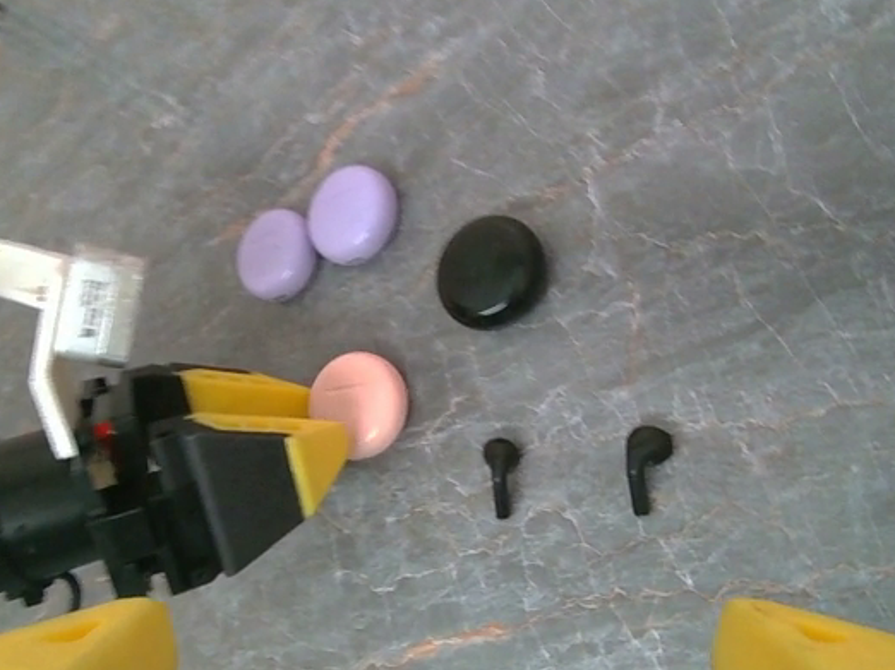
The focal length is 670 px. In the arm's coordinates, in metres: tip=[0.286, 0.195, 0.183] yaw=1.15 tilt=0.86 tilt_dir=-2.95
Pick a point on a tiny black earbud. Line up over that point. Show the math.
Tiny black earbud: pixel (499, 451)
Spot straight below the gripper: (714, 566)
Error right in the image ≈ -0.075 m
Error up in the image ≈ 0.043 m
Image right, in the arm's axes = (cos(yaw), sin(yaw)) = (cos(1.15), sin(1.15)) = (0.408, 0.913)
Image up, in the arm's axes = (-sin(yaw), cos(yaw)) = (-0.913, 0.408)
Move = error right × image right + error up × image up = -0.075 × (0.408, 0.913) + 0.043 × (-0.913, 0.408) = (-0.070, -0.051) m
New position = tip + move = (0.286, 0.195) + (-0.070, -0.051) = (0.216, 0.144) m
Length of the move = √((-0.070)² + (-0.051)²) = 0.087 m
Lined up before the move (within 0.02 m)? 0.087 ≥ 0.02, so no
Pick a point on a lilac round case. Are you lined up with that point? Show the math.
Lilac round case: pixel (355, 203)
Spot straight below the gripper: (714, 566)
Error right in the image ≈ -0.143 m
Error up in the image ≈ 0.166 m
Image right, in the arm's axes = (cos(yaw), sin(yaw)) = (cos(1.15), sin(1.15)) = (0.408, 0.913)
Image up, in the arm's axes = (-sin(yaw), cos(yaw)) = (-0.913, 0.408)
Move = error right × image right + error up × image up = -0.143 × (0.408, 0.913) + 0.166 × (-0.913, 0.408) = (-0.210, -0.063) m
New position = tip + move = (0.286, 0.195) + (-0.210, -0.063) = (0.076, 0.132) m
Length of the move = √((-0.210)² + (-0.063)²) = 0.219 m
Lined up (within 0.02 m)? 0.219 ≥ 0.02, so no
